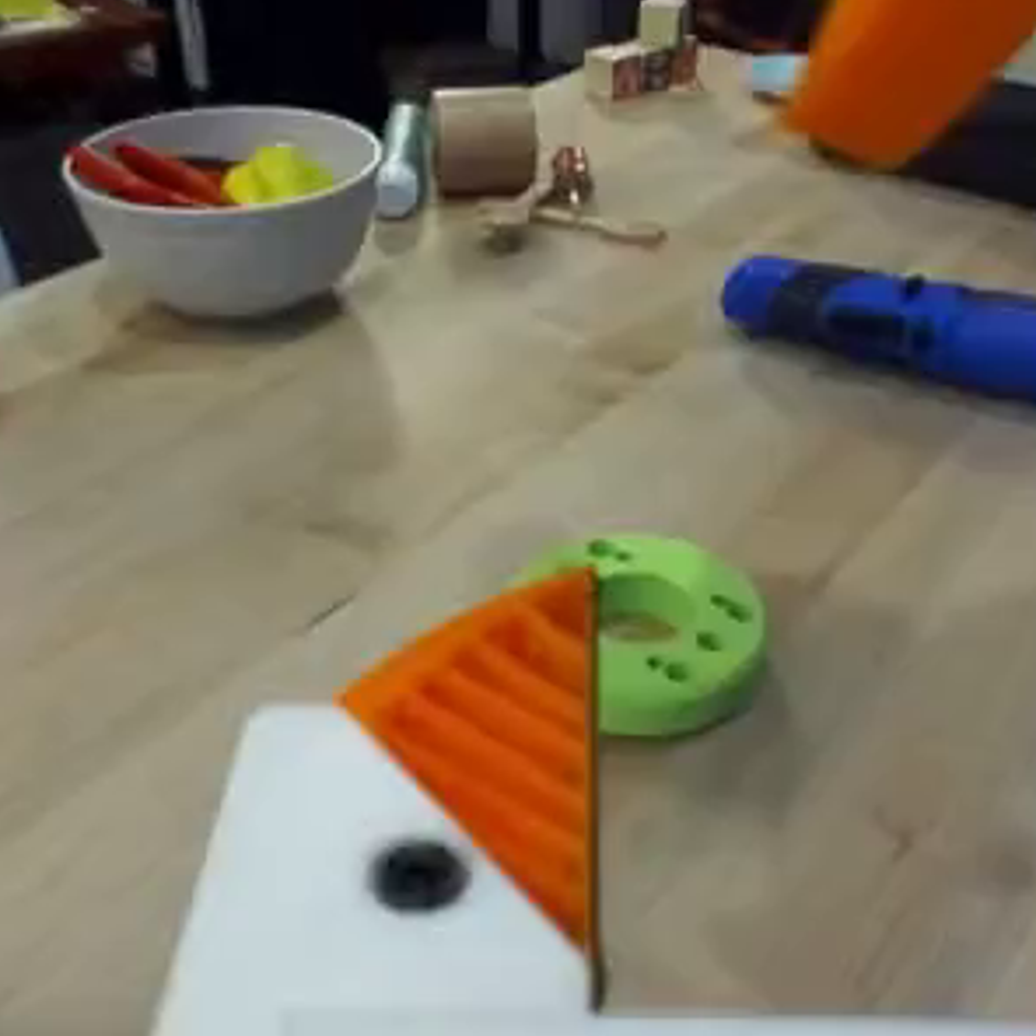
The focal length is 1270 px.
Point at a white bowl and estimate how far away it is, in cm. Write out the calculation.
Location: (229, 260)
Edge pixels: (82, 211), (369, 211)
Size in pixels = 369 - 82 = 287 px
Actual size ≈ 13.3 cm
Distance from the camera = focal length · actual size / size in pixels = 1270 · 13.3 / 287 = 58.9 cm
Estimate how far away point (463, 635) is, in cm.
18.7
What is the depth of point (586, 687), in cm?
18.1
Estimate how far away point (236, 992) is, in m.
0.14
